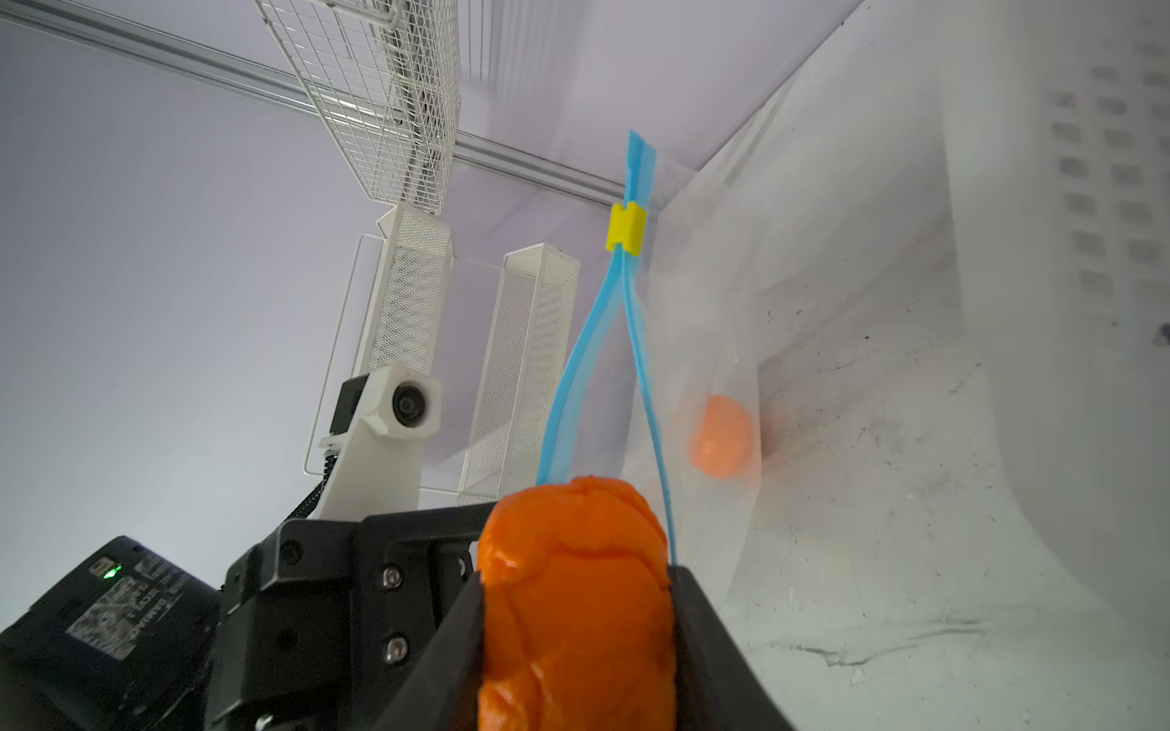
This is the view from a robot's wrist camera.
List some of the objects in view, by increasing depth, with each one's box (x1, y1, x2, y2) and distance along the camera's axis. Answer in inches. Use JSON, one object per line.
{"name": "white mesh basket", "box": [459, 244, 580, 504], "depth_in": 19.0}
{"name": "white mesh basket", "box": [354, 203, 453, 375], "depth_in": 19.0}
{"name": "white wire basket", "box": [256, 0, 460, 214], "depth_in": 21.6}

